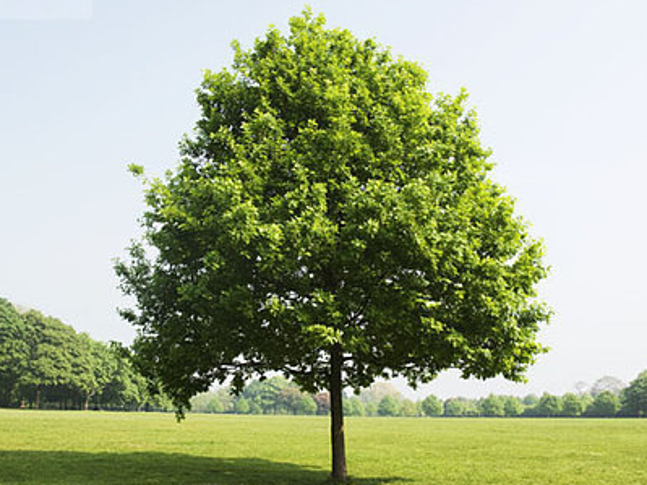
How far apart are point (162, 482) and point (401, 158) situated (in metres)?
15.6

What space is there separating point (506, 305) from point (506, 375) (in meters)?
3.61

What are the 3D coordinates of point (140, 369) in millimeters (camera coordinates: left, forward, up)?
(7568, 26850, -5213)

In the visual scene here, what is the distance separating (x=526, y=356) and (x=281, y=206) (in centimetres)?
1101

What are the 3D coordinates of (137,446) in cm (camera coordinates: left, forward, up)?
(1181, 4133, -1293)

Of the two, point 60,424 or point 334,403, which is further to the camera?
point 60,424

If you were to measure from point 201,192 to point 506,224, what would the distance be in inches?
462

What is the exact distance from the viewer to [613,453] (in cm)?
4263

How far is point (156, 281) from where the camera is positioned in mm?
25730

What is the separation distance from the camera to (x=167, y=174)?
25.8 metres

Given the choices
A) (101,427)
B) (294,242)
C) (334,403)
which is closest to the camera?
(294,242)

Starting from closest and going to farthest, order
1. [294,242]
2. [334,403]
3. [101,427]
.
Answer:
[294,242], [334,403], [101,427]

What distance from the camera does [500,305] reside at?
23205 mm

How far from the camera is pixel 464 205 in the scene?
2396 cm

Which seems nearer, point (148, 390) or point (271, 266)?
point (271, 266)

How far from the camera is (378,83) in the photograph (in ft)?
86.5

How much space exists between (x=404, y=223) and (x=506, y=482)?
12993mm

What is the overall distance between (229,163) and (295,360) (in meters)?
8.13

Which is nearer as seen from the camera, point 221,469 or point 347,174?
point 347,174

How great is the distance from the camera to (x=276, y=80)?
85.9 feet

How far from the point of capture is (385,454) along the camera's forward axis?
40173mm

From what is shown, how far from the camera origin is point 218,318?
23.4 metres

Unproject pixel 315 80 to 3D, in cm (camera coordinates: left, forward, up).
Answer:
(32, 2566, 653)
